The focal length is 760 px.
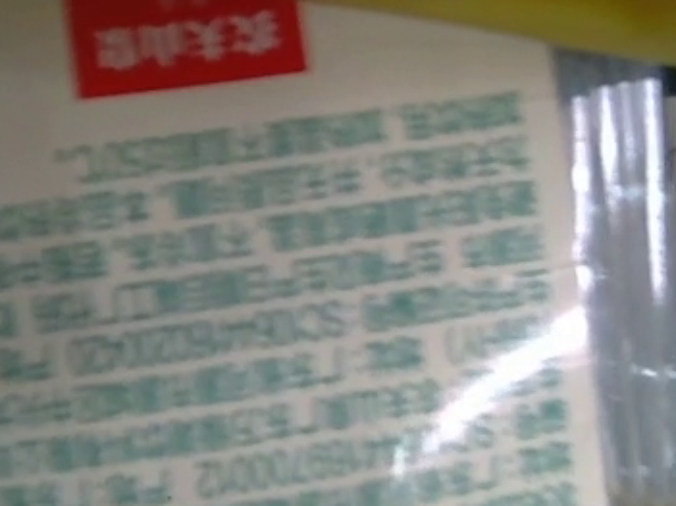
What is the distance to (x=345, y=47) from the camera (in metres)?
0.041

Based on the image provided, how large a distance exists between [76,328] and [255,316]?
0.034 feet

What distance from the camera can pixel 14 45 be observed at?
0.125 ft

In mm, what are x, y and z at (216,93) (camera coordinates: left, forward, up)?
(7, 41, 9)

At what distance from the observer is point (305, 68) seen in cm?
4.1

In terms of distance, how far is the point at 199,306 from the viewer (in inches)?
1.69

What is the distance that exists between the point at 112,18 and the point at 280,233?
0.58 inches

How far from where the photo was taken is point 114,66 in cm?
3.9

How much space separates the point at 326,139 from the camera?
0.138 feet

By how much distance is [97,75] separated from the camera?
0.129ft

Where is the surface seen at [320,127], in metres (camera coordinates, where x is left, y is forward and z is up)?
(0.001, 0.042, 0.007)

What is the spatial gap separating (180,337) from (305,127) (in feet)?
0.046

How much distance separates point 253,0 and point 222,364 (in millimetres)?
21

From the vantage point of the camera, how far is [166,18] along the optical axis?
0.039 meters

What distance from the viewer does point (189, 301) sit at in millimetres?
43

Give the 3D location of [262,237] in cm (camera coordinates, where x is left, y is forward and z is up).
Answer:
(0.4, 4.3, 0.1)
